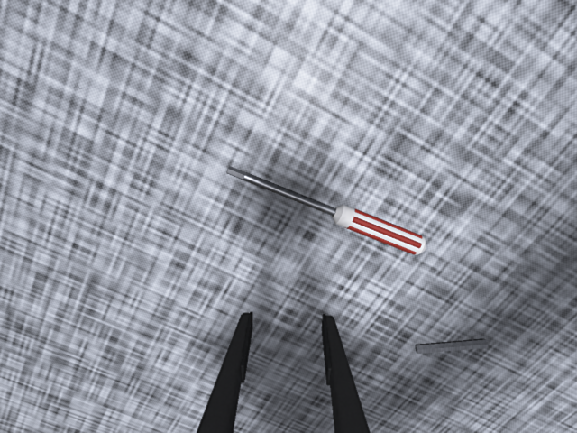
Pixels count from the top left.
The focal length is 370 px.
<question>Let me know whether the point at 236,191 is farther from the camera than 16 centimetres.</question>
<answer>Yes.</answer>
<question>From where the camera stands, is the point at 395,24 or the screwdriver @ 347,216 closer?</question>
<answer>The point at 395,24 sits closer.</answer>
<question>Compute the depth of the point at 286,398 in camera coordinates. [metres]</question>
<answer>The point at 286,398 sits about 0.28 metres away.</answer>
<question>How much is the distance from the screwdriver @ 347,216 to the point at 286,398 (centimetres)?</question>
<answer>It's about 16 centimetres.</answer>
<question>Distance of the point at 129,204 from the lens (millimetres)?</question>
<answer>It's about 222 millimetres away.</answer>
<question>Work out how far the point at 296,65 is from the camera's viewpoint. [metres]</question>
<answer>Somewhere near 0.19 metres.</answer>
